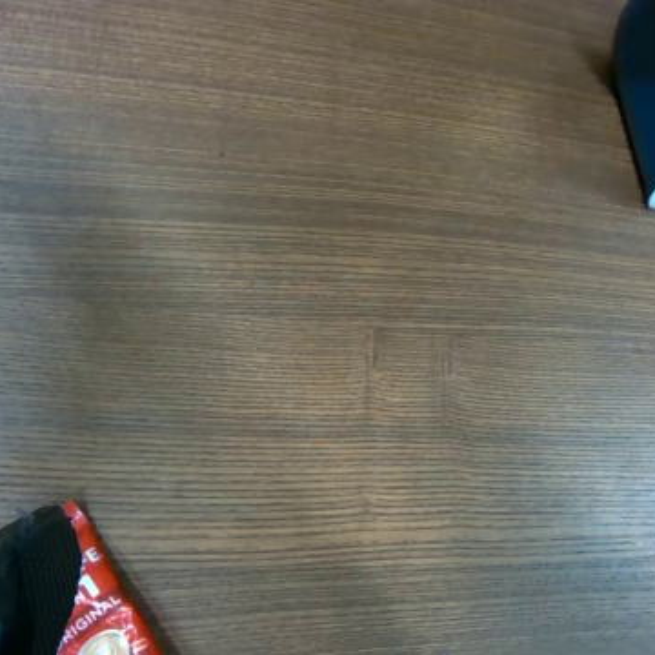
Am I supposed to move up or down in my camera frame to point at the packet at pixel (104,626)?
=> Down.
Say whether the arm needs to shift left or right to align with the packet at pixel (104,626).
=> Left.
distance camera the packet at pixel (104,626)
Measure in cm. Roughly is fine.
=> Approx. 21 centimeters.
